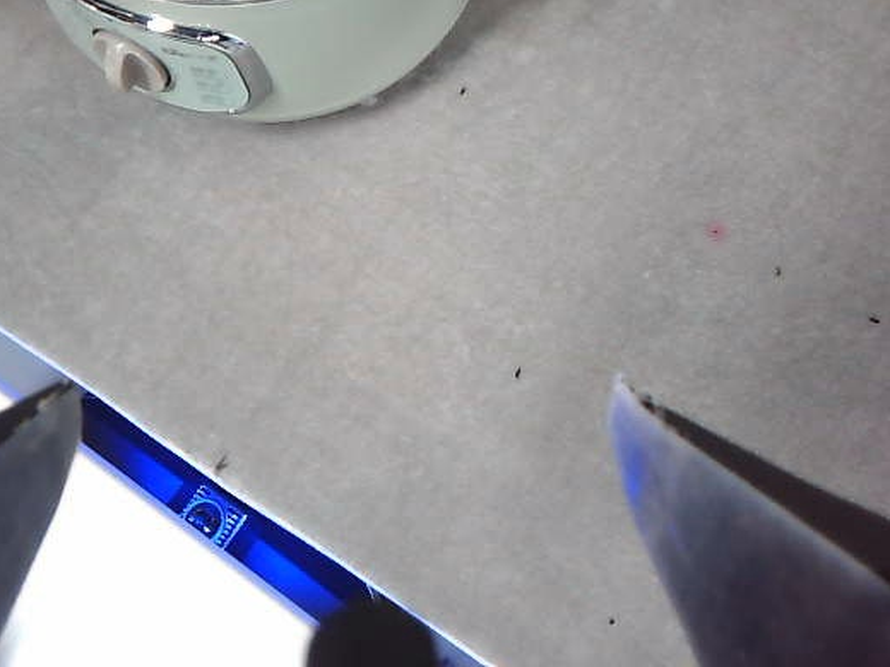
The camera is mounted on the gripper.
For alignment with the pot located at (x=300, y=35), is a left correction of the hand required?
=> Yes
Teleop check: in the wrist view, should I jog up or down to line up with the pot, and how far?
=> 3.9 centimetres up
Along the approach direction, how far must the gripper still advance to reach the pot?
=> 24.4 centimetres
